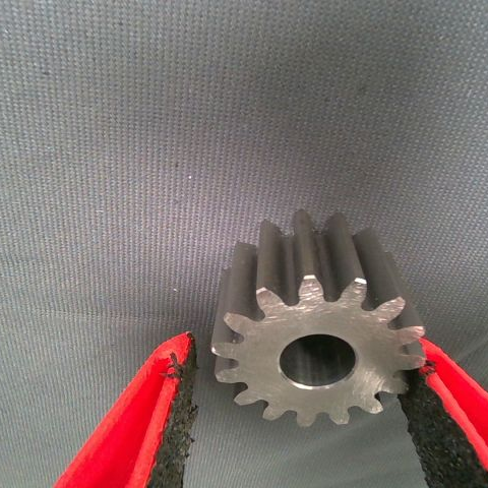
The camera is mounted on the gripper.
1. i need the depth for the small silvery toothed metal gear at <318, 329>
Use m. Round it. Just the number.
0.07
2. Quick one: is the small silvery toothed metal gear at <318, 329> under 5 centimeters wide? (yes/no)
Yes.
